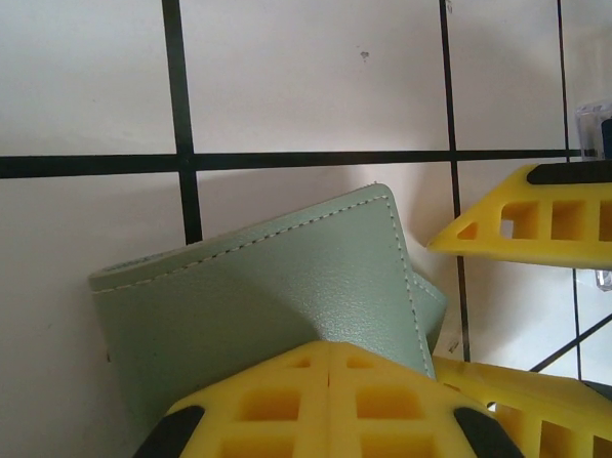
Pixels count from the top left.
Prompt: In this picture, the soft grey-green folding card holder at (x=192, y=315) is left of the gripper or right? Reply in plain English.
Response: Left, I think.

